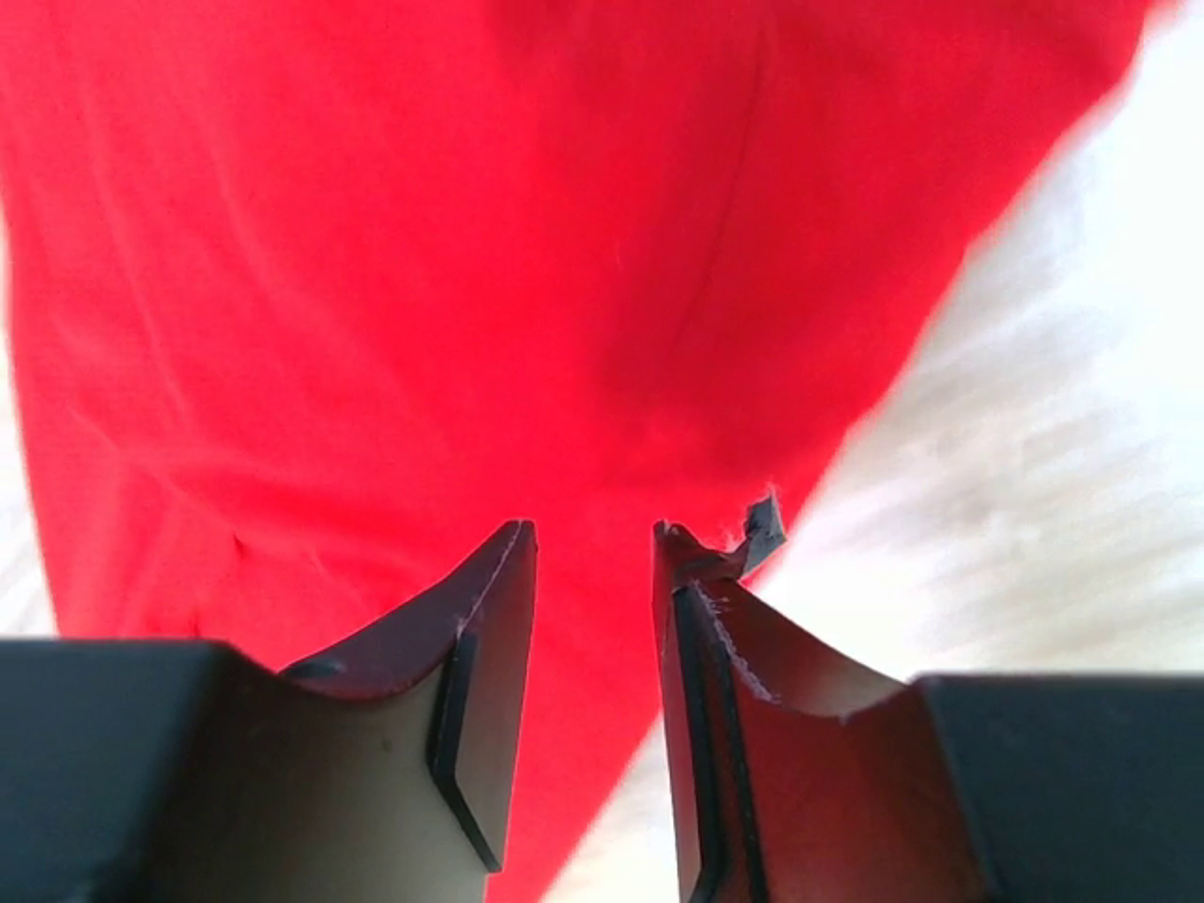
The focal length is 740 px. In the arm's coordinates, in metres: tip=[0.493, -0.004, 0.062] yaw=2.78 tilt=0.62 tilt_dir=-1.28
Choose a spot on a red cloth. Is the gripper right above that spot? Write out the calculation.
Red cloth: at (382, 281)
Spot straight below the gripper: (662, 461)
Offset right in the image ≈ -0.078 m
Offset up in the image ≈ 0.040 m
Image right, in the arm's axes = (cos(yaw), sin(yaw)) = (cos(2.78), sin(2.78)) = (-0.935, 0.354)
Image up, in the arm's axes = (-sin(yaw), cos(yaw)) = (-0.354, -0.935)
Move = offset right × image right + offset up × image up = -0.078 × (-0.935, 0.354) + 0.040 × (-0.354, -0.935) = (0.059, -0.065) m
Goal = tip + move = (0.493, -0.004) + (0.059, -0.065) = (0.552, -0.069) m
Length of the move = √(0.059² + (-0.065)²) = 0.088 m
Lined up (within 0.02 m)? 0.088 ≥ 0.02, so no
